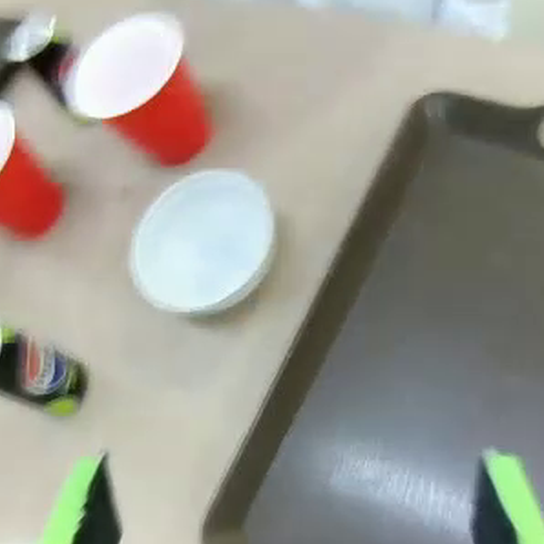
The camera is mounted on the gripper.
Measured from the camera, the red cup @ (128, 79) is 502 millimetres away.
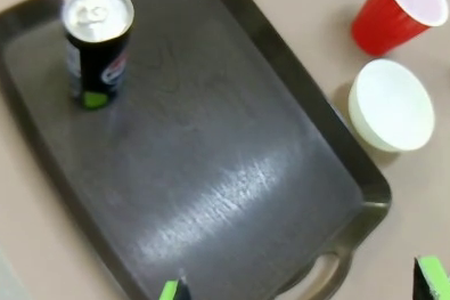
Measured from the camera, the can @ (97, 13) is 277 millimetres away.
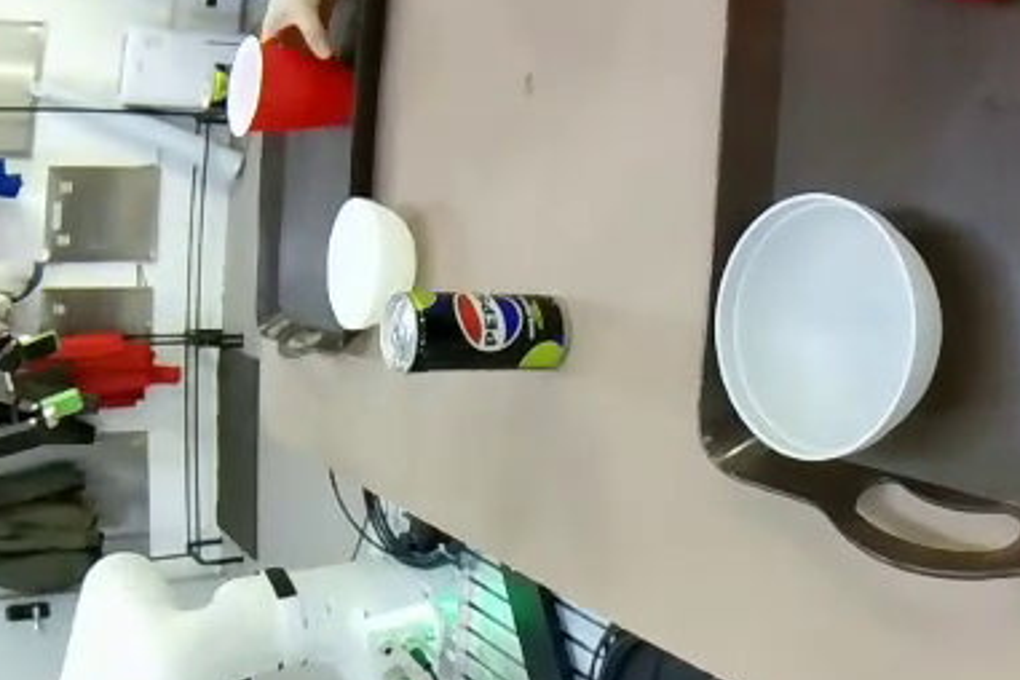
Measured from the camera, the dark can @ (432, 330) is 577 millimetres away.
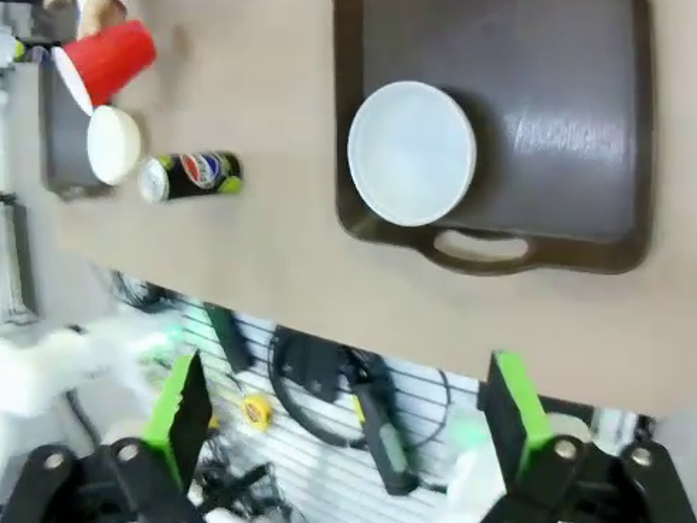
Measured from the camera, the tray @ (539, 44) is 379 millimetres away.
